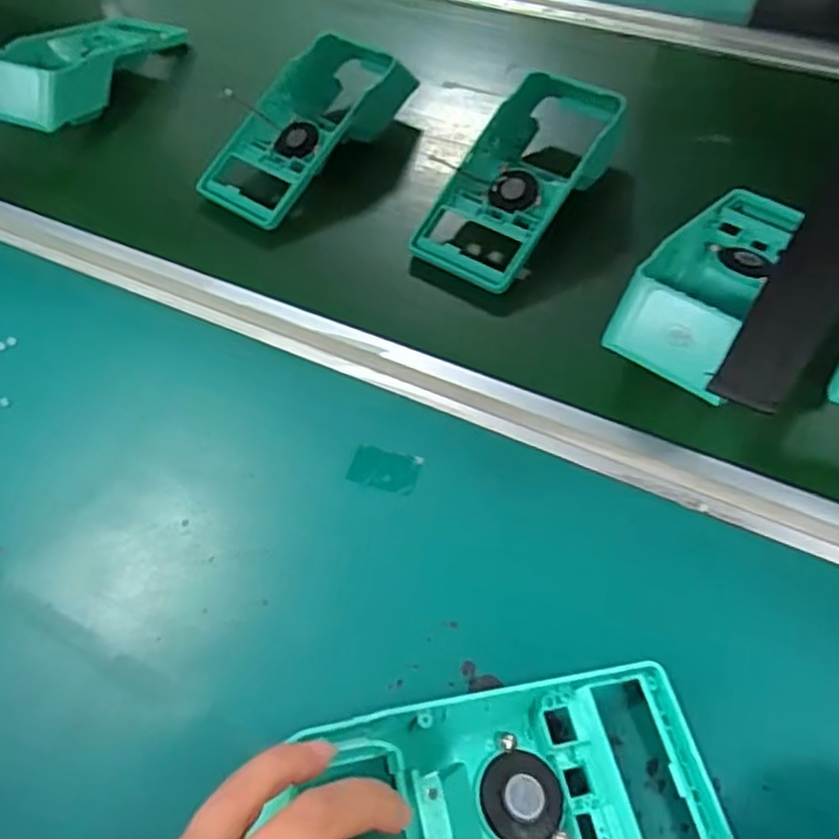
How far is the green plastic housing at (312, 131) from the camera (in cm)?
55.6
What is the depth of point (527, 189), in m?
0.476
